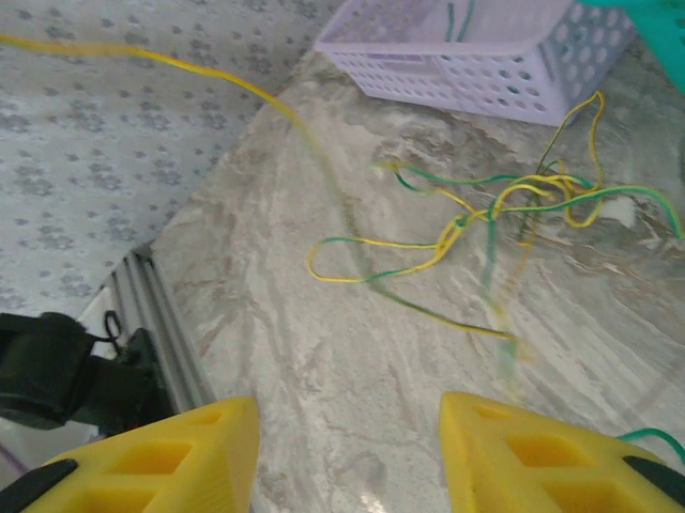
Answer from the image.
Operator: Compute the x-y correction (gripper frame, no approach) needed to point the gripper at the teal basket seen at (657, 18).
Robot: Right by 0.141 meters, up by 0.089 meters
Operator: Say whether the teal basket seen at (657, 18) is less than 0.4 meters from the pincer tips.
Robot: Yes
